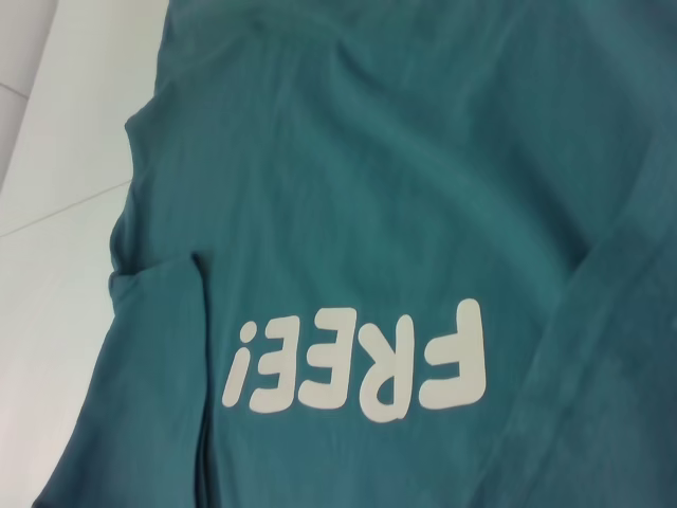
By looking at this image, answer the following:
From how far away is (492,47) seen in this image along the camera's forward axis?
333 millimetres

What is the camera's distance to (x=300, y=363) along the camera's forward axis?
0.35m

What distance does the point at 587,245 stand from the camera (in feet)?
0.85

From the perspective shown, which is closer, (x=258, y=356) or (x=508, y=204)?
(x=508, y=204)

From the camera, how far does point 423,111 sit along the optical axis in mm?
348

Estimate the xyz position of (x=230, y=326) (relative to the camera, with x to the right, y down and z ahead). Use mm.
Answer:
(-72, 44, 405)

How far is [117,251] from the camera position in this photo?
0.52 m

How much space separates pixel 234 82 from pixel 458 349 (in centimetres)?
31.4

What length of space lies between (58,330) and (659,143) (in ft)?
1.65

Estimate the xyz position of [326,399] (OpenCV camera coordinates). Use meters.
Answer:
(-0.009, 0.074, 0.331)

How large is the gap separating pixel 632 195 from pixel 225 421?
0.819ft

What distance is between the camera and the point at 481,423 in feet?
0.88

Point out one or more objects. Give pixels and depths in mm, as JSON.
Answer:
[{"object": "shirt", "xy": [423, 159], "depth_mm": 336}]

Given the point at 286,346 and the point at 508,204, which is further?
the point at 286,346

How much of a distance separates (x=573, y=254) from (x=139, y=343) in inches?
12.61

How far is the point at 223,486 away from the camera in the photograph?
1.177ft

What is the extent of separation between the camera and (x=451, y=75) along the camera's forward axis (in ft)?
1.13

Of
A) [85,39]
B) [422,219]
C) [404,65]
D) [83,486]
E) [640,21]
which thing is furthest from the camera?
[85,39]
